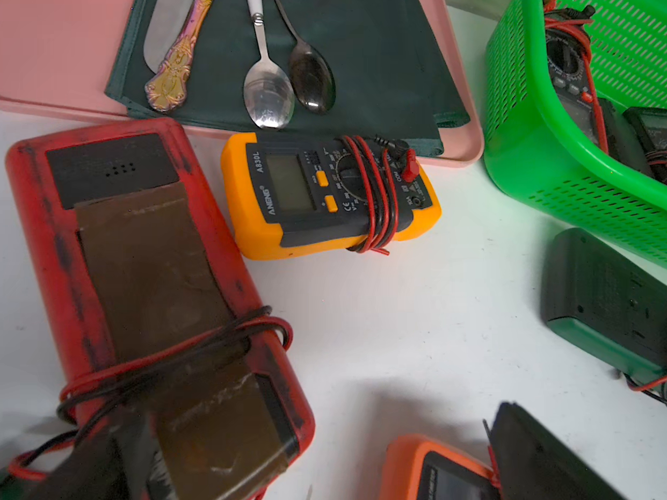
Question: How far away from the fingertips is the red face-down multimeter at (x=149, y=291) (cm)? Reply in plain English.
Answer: The red face-down multimeter at (x=149, y=291) sits 10.8 centimeters from the gripper's fingertips.

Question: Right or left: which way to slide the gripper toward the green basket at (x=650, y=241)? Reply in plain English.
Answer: In the photo, the green basket at (x=650, y=241) is found to the right of the gripper.

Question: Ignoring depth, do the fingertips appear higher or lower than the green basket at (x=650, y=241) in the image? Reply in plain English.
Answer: The fingertips are lower in the image.

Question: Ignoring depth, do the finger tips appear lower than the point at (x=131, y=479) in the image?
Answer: No.

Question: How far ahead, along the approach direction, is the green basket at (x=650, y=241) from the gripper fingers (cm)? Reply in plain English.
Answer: The forward offset of the green basket at (x=650, y=241) from the gripper's fingertips along the tool axis is 20.6 centimeters.

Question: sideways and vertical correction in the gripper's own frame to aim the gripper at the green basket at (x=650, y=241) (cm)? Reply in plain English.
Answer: The in-plane displacement from the gripper axis to the green basket at (x=650, y=241) amounts to 28.3 centimeters right and 7.1 centimeters down.

